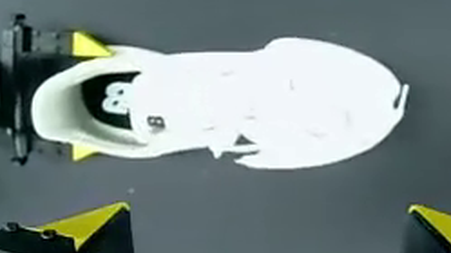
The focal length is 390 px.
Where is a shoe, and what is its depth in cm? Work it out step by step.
Pixel: (297, 103)
Endpoints: (219, 53), (219, 156)
Span in pixels = 156 - 53 = 103 px
Real span ≈ 7.5 cm
Depth = focal length × real span / span in pixels = 390 × 7.5 / 103 = 28.4 cm
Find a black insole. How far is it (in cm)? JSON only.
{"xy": [105, 93], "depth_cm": 31.6}
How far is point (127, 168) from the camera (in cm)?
36.1
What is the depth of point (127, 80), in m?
0.31
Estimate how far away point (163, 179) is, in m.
0.36
